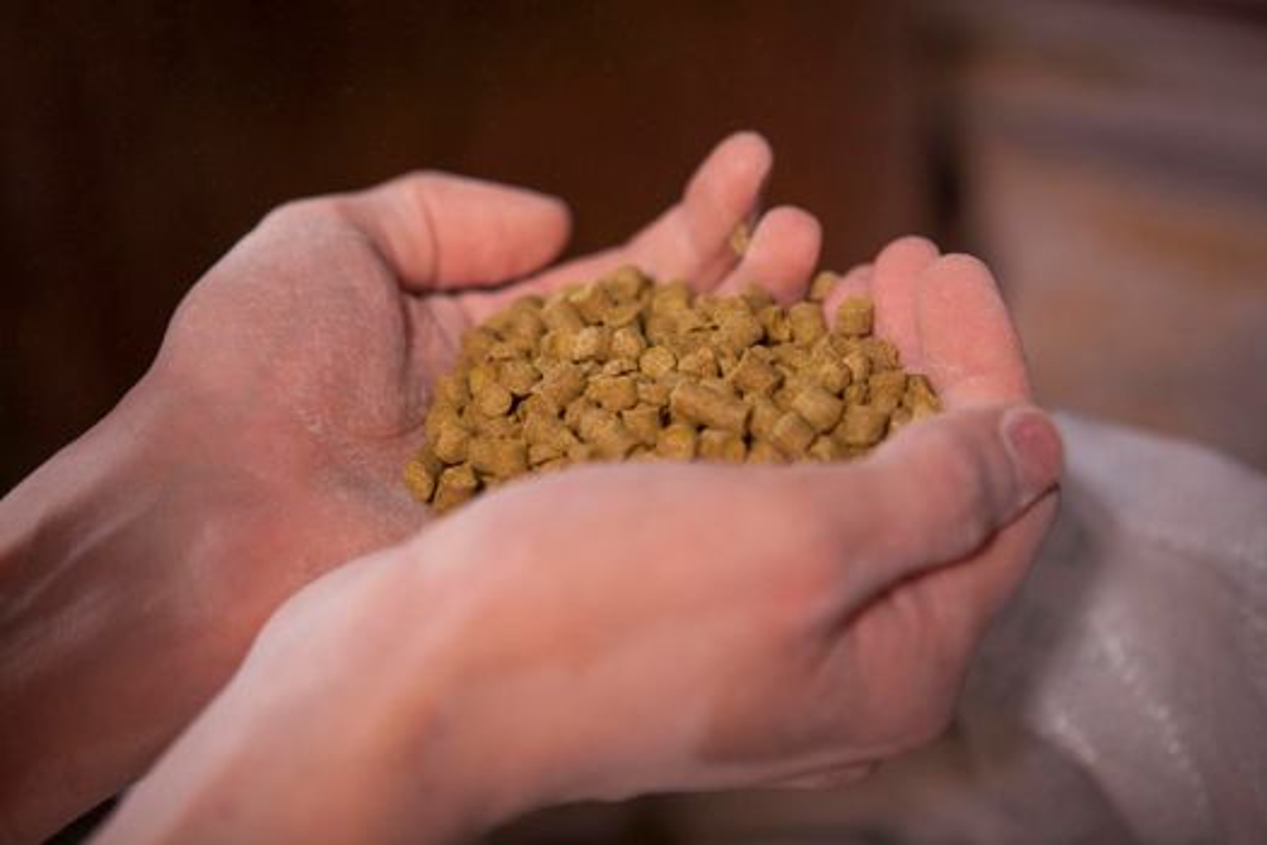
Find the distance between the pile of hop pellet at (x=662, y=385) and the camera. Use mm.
375

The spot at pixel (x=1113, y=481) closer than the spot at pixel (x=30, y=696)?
no

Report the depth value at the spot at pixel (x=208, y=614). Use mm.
367

